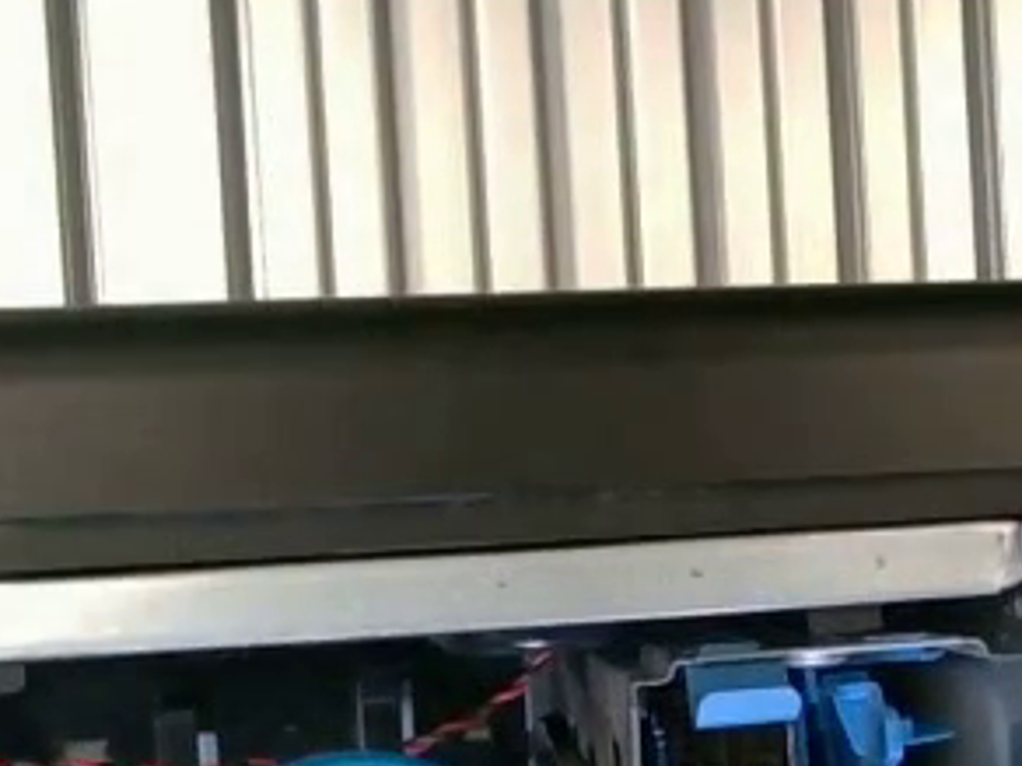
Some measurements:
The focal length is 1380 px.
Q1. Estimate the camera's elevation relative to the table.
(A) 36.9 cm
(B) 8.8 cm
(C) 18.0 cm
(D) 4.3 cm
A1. A

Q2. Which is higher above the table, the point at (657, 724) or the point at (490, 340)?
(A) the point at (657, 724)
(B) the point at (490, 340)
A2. B

